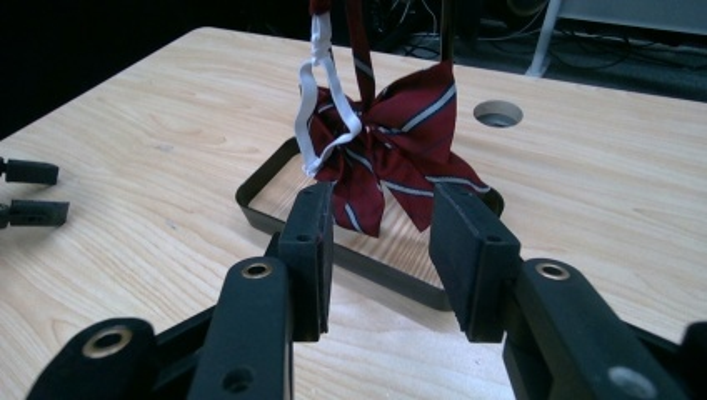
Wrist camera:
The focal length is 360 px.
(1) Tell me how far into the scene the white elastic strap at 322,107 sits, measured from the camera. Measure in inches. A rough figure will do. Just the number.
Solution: 10
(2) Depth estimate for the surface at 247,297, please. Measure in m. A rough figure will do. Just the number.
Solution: 0.06
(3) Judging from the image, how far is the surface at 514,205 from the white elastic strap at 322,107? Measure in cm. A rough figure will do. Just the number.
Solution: 17
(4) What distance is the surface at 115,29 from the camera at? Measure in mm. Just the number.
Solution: 1022
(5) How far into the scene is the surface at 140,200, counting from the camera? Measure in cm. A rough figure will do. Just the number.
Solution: 36
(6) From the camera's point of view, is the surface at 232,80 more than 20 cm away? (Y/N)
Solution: Y
